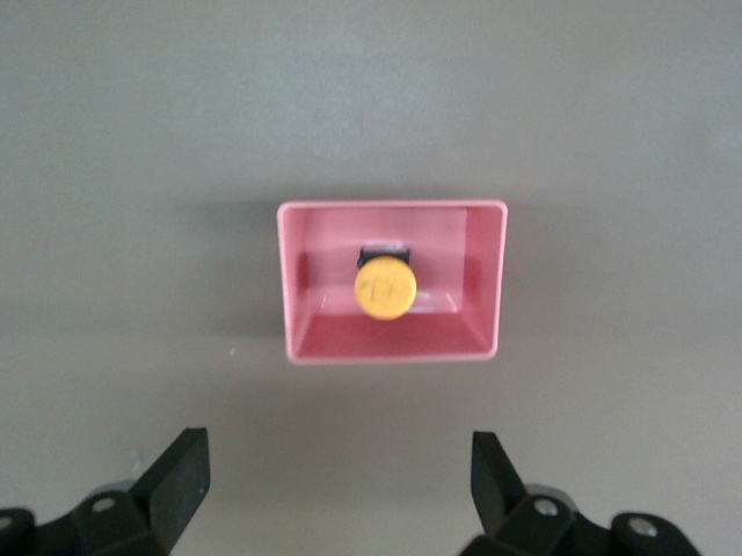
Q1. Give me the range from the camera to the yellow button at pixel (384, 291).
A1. 11in

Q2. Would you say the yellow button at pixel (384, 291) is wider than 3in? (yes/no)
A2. no

